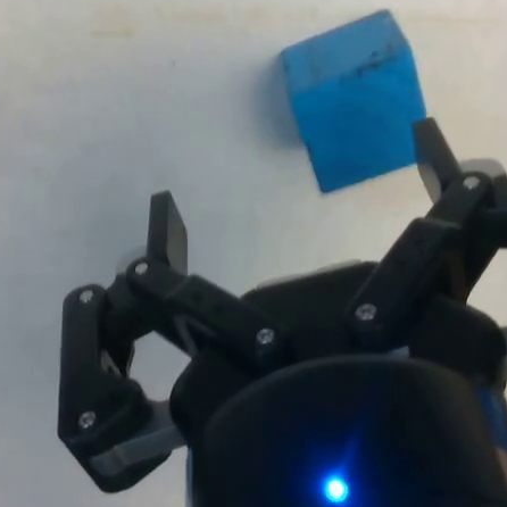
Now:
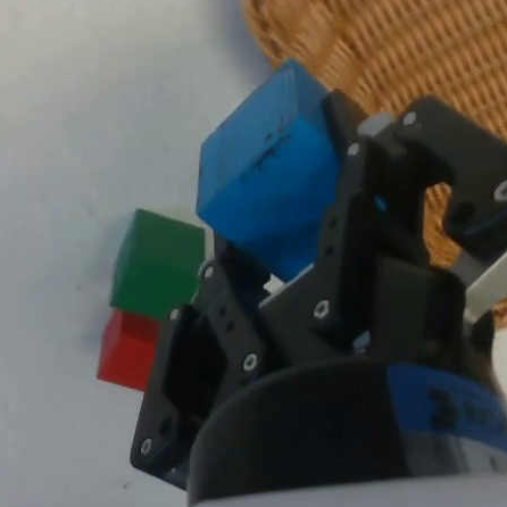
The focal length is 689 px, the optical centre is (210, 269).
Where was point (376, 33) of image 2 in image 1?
out of view
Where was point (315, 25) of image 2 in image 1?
out of view
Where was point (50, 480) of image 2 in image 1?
out of view
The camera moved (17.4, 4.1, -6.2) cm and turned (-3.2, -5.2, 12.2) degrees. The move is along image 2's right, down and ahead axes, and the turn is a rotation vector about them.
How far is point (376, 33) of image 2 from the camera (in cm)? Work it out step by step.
Match in image 1: out of view, so can't triangulate
Depth by eye ~ 37.9 cm
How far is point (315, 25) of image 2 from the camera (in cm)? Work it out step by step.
Match in image 1: out of view, so can't triangulate
Depth by eye ~ 36.4 cm
